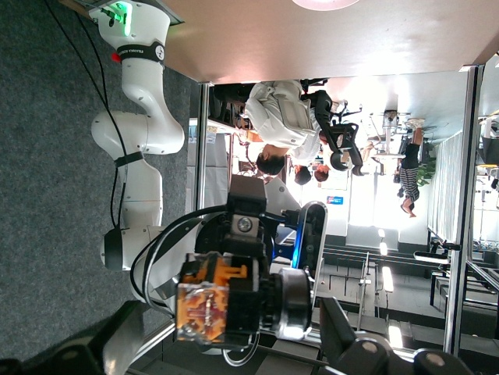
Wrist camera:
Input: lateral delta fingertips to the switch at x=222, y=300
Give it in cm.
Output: left 0.6 centimetres
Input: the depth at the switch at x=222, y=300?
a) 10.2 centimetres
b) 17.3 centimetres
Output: b)
